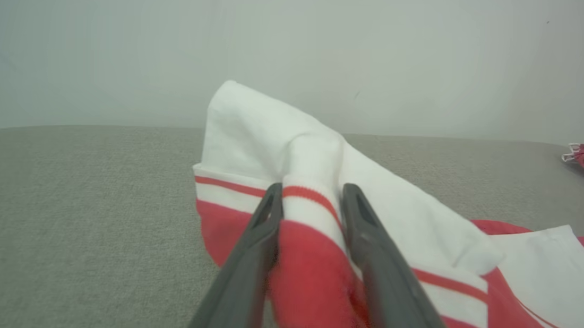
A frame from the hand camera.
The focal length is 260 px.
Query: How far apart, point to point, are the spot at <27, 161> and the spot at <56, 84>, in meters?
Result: 0.230
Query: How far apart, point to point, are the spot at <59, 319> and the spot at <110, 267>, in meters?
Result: 0.036
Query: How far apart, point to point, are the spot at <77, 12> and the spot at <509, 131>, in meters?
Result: 0.922
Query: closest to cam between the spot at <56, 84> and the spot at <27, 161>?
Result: spot at <27, 161>
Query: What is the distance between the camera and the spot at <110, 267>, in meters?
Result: 0.171
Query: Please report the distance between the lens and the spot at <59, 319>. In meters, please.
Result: 0.143
